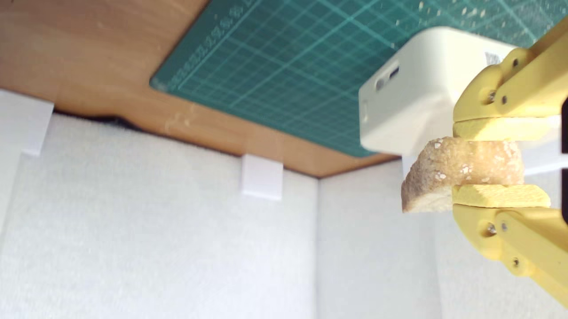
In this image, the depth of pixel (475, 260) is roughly 38.4 cm.
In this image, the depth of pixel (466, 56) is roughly 23.6 cm.
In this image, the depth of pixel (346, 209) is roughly 55.6 cm.
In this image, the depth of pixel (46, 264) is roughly 35.9 cm.
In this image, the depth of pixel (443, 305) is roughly 40.1 cm.
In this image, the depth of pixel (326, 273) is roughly 55.3 cm.
